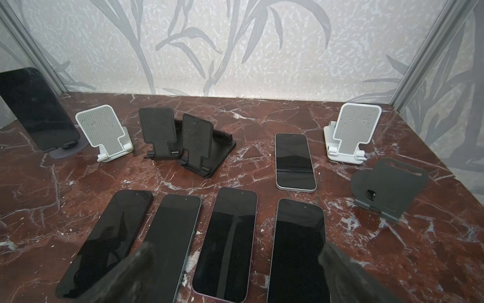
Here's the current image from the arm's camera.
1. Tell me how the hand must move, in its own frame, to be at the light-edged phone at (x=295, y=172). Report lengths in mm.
right 118 mm, then down 92 mm, then forward 215 mm
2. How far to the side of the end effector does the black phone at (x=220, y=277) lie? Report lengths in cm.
left 1.7 cm
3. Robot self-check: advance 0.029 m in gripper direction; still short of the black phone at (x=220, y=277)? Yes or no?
yes
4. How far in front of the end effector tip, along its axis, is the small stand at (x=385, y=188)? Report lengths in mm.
143 mm
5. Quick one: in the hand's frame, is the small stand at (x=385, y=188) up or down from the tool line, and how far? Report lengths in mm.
down 73 mm
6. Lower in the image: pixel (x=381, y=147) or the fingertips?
the fingertips
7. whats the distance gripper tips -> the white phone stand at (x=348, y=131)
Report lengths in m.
0.337 m
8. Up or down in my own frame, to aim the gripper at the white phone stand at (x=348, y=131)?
down
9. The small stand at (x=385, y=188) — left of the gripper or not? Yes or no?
no
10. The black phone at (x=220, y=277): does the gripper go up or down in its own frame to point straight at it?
down
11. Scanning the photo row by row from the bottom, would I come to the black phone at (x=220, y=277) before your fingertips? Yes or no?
yes
